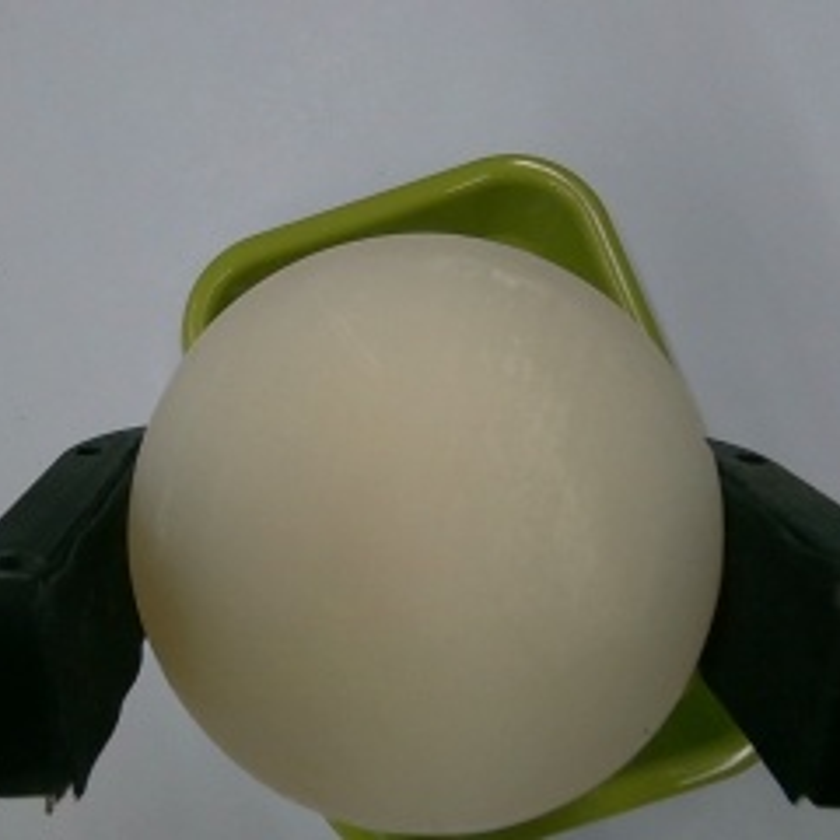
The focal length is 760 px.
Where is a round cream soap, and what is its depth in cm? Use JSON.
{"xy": [428, 530], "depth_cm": 6.7}
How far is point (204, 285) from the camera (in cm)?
15.8
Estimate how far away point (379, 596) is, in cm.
6.7
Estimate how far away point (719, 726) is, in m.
0.137
